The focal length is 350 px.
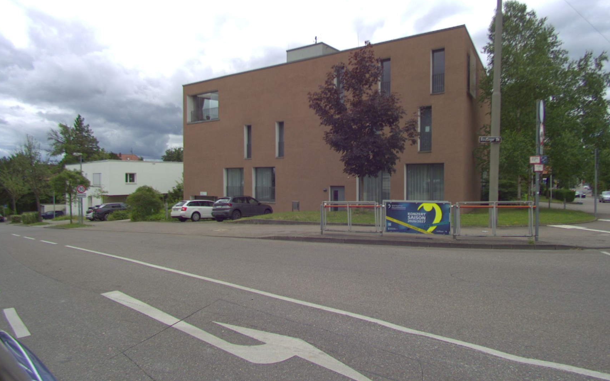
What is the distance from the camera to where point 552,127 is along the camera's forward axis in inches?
732

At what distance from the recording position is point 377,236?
11089mm

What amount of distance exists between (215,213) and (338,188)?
797 cm

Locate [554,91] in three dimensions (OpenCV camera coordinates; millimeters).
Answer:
(12873, -4960, 18060)

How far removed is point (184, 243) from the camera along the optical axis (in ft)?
40.9

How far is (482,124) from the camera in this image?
1013 inches

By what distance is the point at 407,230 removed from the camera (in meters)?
10.4

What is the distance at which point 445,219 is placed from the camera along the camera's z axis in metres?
9.93

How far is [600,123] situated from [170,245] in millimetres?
21119

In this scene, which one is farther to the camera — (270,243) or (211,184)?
(211,184)

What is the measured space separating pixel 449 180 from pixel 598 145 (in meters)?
8.74

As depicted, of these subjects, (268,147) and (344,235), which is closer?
(344,235)

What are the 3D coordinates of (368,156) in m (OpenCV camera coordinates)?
(2.85, -1.48, 15.93)

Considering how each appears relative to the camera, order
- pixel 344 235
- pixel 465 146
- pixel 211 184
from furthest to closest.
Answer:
pixel 211 184 → pixel 465 146 → pixel 344 235

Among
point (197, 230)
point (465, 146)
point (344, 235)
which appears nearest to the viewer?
point (344, 235)

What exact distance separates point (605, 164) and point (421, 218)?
49.4 ft

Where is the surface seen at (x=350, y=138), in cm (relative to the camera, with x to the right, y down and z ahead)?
(211, -234, 1631)

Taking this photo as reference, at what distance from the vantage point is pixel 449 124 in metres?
19.4

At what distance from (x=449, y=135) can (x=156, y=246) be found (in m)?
15.7

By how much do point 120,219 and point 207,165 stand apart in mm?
11388

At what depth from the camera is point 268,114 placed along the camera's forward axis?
26.3 metres

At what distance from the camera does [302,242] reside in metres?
11.5

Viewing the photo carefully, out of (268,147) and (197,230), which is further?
(268,147)
